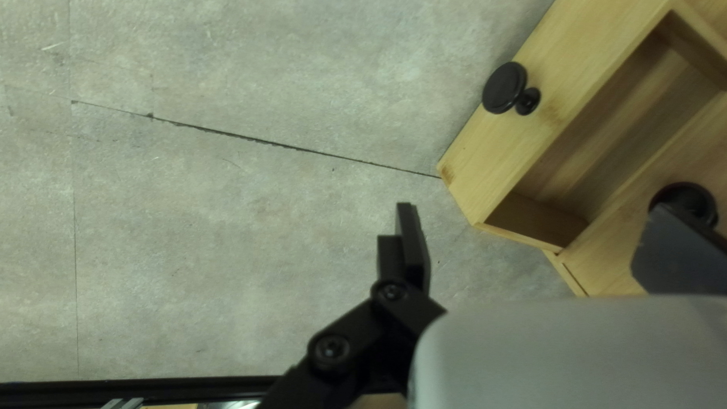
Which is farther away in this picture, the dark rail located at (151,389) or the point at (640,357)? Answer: the dark rail located at (151,389)
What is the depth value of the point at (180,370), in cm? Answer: ~42.1 cm
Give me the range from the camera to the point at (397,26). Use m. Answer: ~0.242 m
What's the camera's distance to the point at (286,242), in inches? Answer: ~13.2 in
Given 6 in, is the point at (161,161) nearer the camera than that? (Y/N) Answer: N
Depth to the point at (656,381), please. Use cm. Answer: ~6.5 cm
